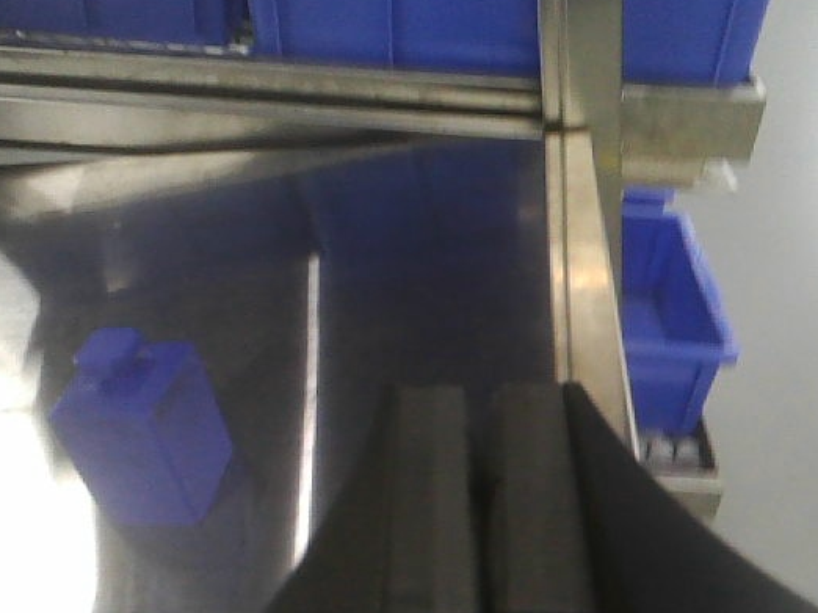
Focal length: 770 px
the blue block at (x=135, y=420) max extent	9.2 cm
